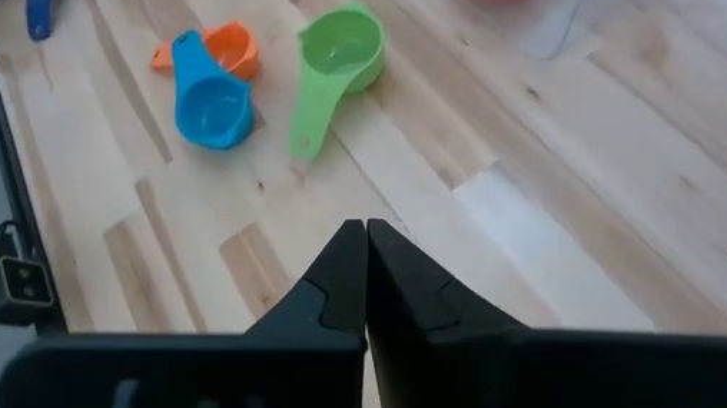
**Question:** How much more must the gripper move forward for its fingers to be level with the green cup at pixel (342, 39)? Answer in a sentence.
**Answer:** Only counting the approach direction, the green cup is forward of the fingertip plane by 0.336 meters.

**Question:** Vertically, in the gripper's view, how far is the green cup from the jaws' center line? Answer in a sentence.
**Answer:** In the end effector frame, the vertical misalignment between the approach axis and the green cup is 0.012 meters up.

